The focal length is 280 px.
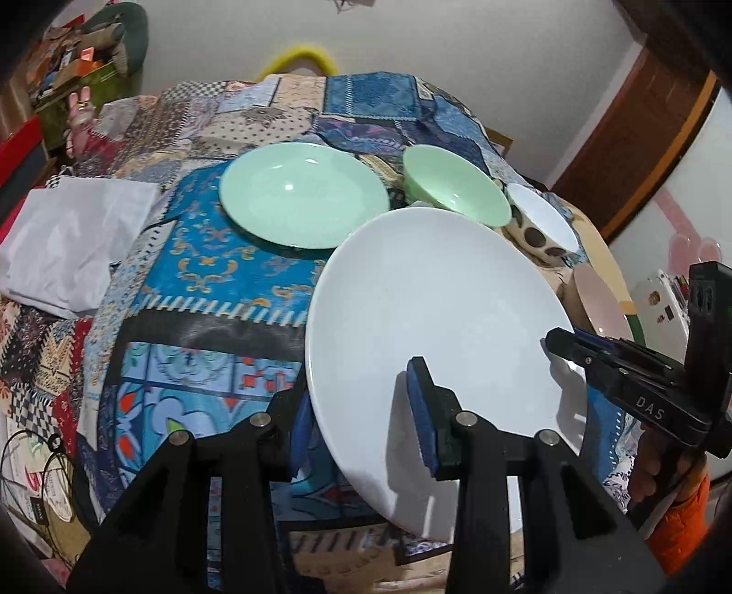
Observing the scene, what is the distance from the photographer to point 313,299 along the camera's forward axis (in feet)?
0.36

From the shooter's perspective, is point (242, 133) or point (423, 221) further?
point (242, 133)

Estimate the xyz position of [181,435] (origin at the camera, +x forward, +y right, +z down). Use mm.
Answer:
(63, -55, 42)

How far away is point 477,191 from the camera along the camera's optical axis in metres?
0.33

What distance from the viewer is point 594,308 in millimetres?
295

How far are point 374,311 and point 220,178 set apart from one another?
0.24 m

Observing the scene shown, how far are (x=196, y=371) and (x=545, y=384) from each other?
23.5 centimetres

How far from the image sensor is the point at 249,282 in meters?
0.21

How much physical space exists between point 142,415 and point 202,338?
7.4 cm

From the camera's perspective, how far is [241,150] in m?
0.43

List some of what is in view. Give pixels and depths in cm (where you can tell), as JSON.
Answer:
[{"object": "wooden door", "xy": [641, 137]}, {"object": "folded white cloth", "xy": [69, 238]}, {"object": "large white plate", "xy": [435, 311], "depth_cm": 15.5}, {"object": "orange sleeve", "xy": [677, 526]}]

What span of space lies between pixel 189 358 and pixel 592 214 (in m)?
2.38

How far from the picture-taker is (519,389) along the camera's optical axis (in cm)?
15.2

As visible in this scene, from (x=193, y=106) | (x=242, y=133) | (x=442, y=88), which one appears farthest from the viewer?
(x=442, y=88)

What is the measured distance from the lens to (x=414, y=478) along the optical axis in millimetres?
98

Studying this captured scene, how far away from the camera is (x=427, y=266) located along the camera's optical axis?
6.26 inches

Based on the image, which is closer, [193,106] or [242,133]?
[242,133]

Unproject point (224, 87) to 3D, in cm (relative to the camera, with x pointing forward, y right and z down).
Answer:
(60.8, -44.1, -64.4)
